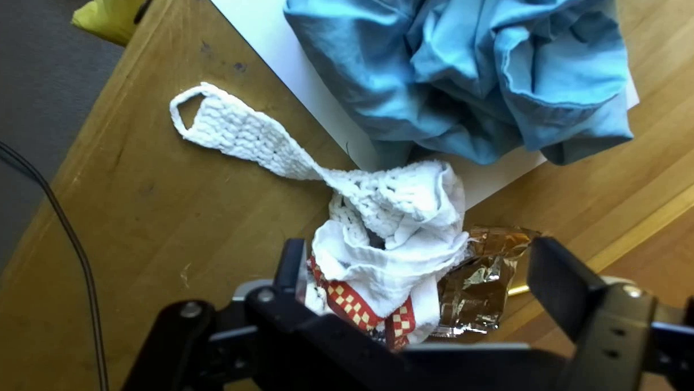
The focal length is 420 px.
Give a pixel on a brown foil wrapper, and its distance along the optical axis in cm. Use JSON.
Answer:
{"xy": [476, 290], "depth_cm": 44.2}

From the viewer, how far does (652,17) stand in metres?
0.32

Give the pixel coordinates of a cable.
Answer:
(73, 238)

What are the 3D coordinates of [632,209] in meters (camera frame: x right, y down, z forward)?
(0.286, 0.014, 0.423)

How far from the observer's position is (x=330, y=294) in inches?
14.59

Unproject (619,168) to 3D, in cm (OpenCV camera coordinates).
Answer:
(25.3, -2.5, 39.2)

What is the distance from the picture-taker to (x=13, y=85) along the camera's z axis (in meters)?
1.04

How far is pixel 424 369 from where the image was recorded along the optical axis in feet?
0.26

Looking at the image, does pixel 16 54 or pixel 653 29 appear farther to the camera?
pixel 16 54

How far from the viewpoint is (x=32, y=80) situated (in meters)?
1.04

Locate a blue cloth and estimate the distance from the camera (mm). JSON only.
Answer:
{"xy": [459, 74], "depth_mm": 231}

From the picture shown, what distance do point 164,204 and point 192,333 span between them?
284 millimetres

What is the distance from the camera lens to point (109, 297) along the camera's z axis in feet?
1.33

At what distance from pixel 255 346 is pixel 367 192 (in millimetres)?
212

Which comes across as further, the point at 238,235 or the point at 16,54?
the point at 16,54

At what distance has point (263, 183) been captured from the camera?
353 mm

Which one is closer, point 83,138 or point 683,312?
point 683,312

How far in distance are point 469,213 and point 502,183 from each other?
0.04 metres

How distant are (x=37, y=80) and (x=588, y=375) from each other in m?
1.31

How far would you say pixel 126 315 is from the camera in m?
0.42
